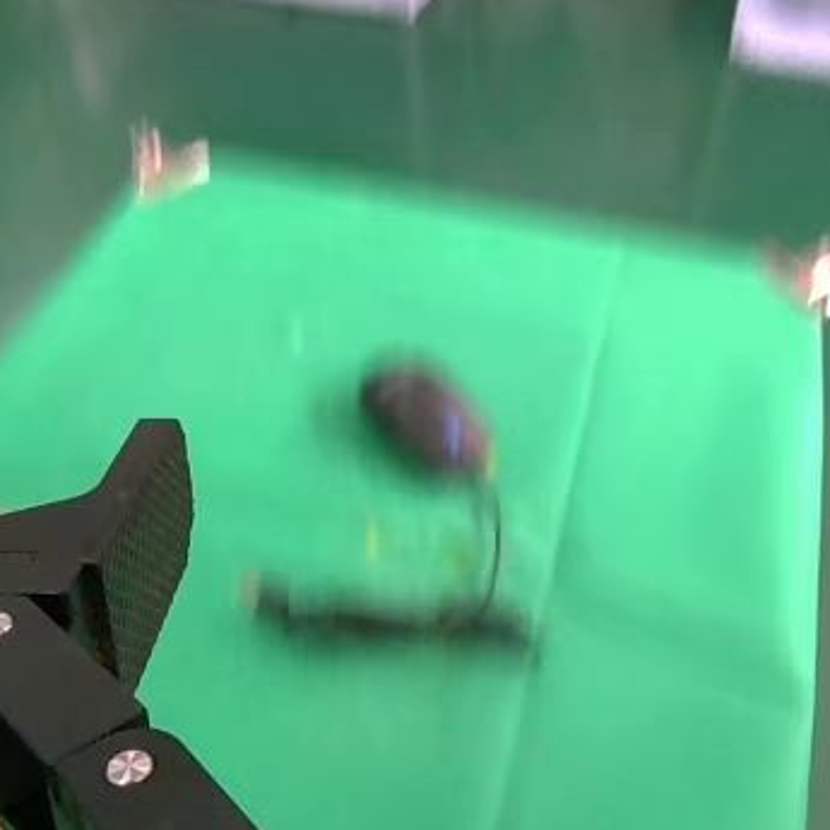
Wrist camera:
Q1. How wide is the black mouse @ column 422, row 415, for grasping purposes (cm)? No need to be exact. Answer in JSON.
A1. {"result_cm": 5}

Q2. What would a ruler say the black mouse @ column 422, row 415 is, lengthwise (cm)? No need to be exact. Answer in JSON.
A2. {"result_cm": 10}

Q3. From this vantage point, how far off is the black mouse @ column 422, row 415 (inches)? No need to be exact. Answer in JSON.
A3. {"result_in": 25}

